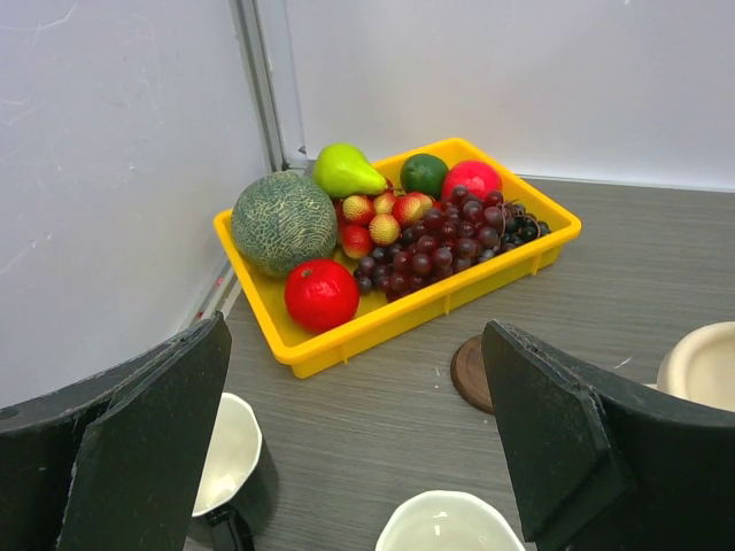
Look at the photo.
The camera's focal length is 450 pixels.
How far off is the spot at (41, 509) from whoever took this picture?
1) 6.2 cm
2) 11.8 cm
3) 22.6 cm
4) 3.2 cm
1
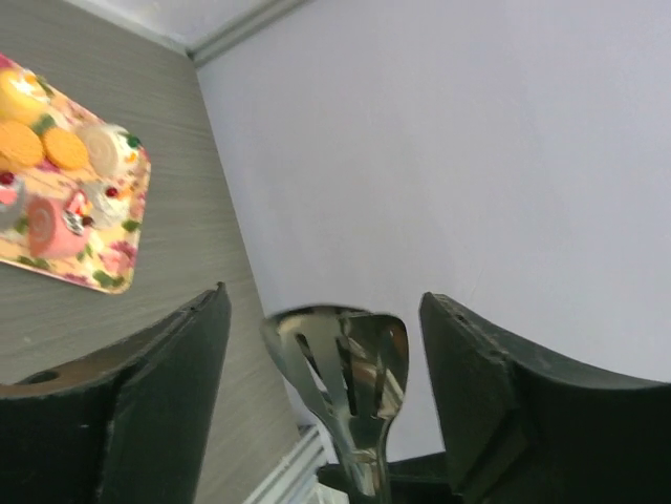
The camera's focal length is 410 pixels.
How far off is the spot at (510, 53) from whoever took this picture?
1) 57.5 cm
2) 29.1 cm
1
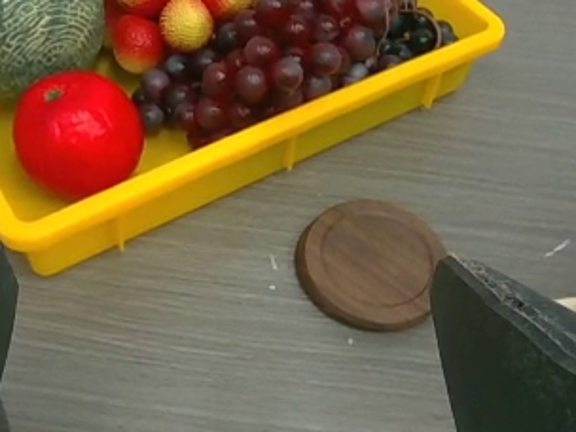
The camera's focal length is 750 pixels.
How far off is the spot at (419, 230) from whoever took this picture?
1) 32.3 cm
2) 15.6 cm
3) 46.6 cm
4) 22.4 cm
3
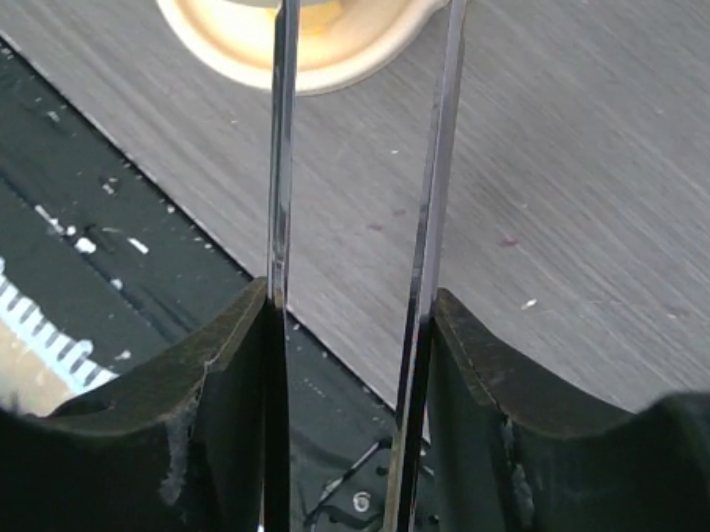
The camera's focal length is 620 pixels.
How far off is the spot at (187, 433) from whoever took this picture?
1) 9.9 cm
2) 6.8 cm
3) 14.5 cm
2
